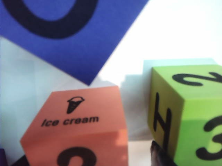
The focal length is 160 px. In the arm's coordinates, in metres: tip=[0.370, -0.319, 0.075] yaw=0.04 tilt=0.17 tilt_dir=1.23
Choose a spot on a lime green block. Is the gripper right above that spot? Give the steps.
Lime green block: at (187, 114)
Going straight down, the gripper lands at: (100, 115)
Gap right in the image ≈ 0.041 m
Gap up in the image ≈ 0.031 m
Image right, in the arm's axes = (cos(yaw), sin(yaw)) = (cos(0.04), sin(0.04)) = (0.999, 0.040)
Image up, in the arm's axes = (-sin(yaw), cos(yaw)) = (-0.040, 0.999)
Move = gap right * image right + gap up * image up = 0.041 * (0.999, 0.040) + 0.031 * (-0.040, 0.999) = (0.040, 0.033) m
New position = tip + move = (0.370, -0.319) + (0.040, 0.033) = (0.410, -0.286) m
Length of the move = sqrt(0.040^2 + 0.033^2) = 0.052 m
Lined up (within 0.02 m)? 0.052 >= 0.02, so no
